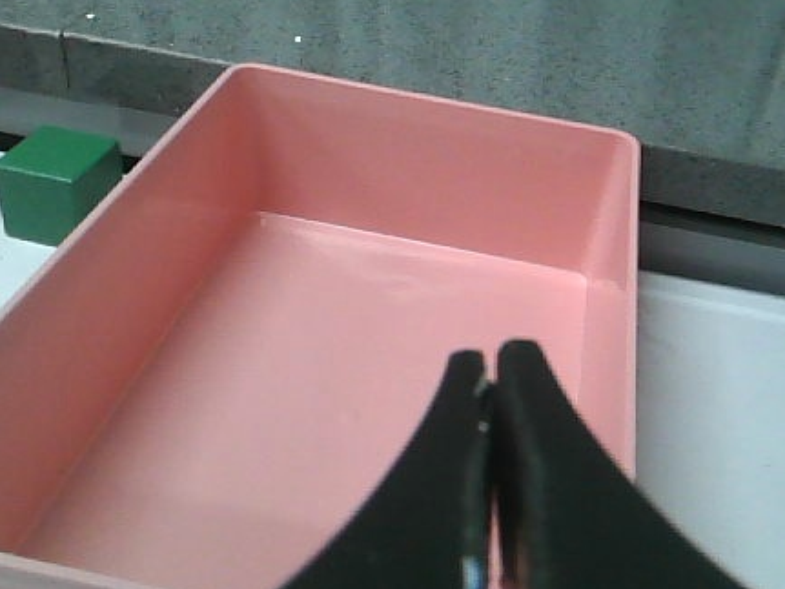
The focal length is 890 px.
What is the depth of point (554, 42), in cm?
62.9
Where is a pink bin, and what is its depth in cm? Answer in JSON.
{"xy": [212, 372], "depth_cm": 44.8}
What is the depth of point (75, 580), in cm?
25.2
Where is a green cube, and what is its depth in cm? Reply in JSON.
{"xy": [59, 172], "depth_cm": 50.2}
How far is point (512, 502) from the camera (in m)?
0.089
